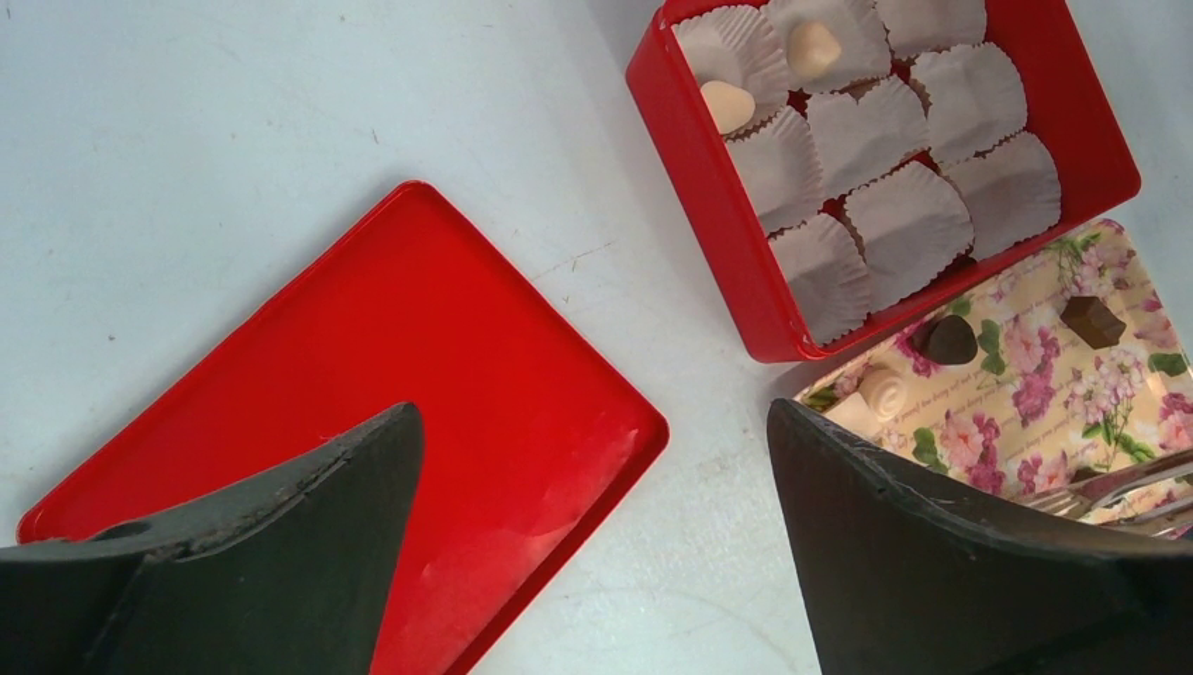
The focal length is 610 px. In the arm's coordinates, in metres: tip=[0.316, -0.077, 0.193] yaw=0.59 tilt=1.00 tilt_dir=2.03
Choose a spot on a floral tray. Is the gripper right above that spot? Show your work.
Floral tray: pixel (1054, 408)
Going straight down, the gripper lands at: (529, 404)
Error right in the picture ≈ 0.349 m
Error up in the picture ≈ -0.005 m
Picture right, in the arm's axes = (cos(yaw), sin(yaw)) = (cos(0.59), sin(0.59)) = (0.831, 0.556)
Picture up, in the arm's axes = (-sin(yaw), cos(yaw)) = (-0.556, 0.831)
Move = error right × picture right + error up × picture up = 0.349 × (0.831, 0.556) + (-0.005) × (-0.556, 0.831) = (0.293, 0.190) m
Goal = tip + move = (0.316, -0.077) + (0.293, 0.190) = (0.609, 0.113) m
Length of the move = √(0.293² + 0.190²) = 0.349 m
Lined up (within 0.02 m)? 0.349 ≥ 0.02, so no
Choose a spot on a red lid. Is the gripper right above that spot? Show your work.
Red lid: pixel (408, 322)
Going straight down, the gripper lands at: (529, 404)
Error right in the picture ≈ -0.064 m
Error up in the picture ≈ 0.043 m
Picture right, in the arm's axes = (cos(yaw), sin(yaw)) = (cos(0.59), sin(0.59)) = (0.831, 0.556)
Picture up, in the arm's axes = (-sin(yaw), cos(yaw)) = (-0.556, 0.831)
Move = error right × picture right + error up × picture up = -0.064 × (0.831, 0.556) + 0.043 × (-0.556, 0.831) = (-0.077, 0.000) m
Goal = tip + move = (0.316, -0.077) + (-0.077, 0.000) = (0.239, -0.077) m
Length of the move = √((-0.077)² + 0.000²) = 0.077 m
Lined up (within 0.02 m)? 0.077 ≥ 0.02, so no
